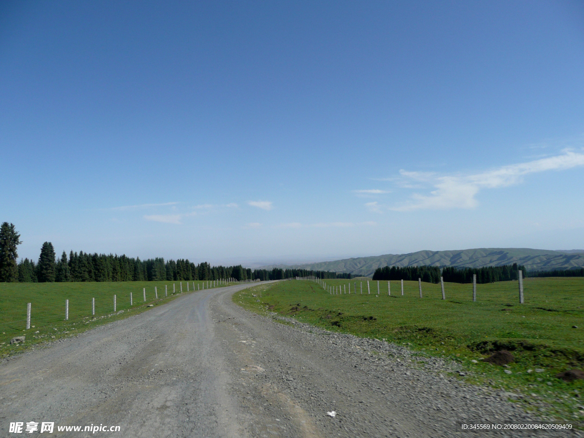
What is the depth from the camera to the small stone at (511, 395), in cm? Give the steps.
Edges: (501, 392), (518, 397)
True size across the view ≈ 35.1 cm
Size in pixels = sqrt((518 - 501)^2 + (397 - 392)^2) = 18 px
Focal length ≈ 330 px
Distance from the camera = focal length * true size / size in pixels = 330 * 35.1 / 18 = 643.5 cm
